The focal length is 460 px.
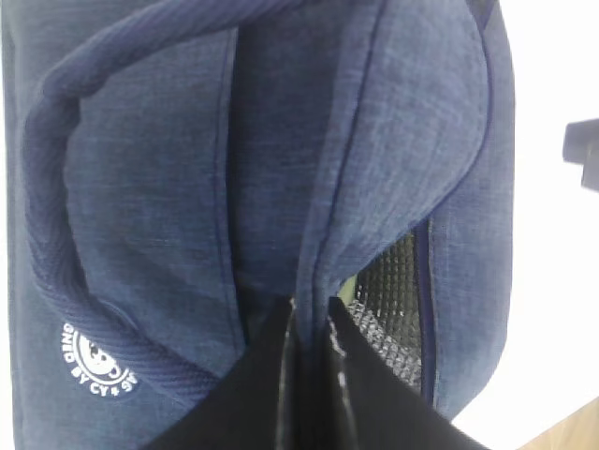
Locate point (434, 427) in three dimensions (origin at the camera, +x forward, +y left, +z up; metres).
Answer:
(0.065, -0.019, -0.030)

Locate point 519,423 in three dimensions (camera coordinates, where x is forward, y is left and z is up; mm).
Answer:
(468, -222, -215)

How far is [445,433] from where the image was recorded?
0.063 meters

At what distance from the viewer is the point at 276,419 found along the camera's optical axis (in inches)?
2.67

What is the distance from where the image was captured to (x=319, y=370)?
0.098m

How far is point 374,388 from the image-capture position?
7.6cm

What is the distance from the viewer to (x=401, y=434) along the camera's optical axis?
63 millimetres

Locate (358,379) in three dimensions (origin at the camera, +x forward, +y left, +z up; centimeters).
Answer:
(7.9, -1.0, -2.9)

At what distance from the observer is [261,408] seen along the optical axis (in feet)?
0.231

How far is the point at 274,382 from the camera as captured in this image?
0.257 ft

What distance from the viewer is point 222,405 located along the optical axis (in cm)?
7.1

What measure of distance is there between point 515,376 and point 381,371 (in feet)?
1.481

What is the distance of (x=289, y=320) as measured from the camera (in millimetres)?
101
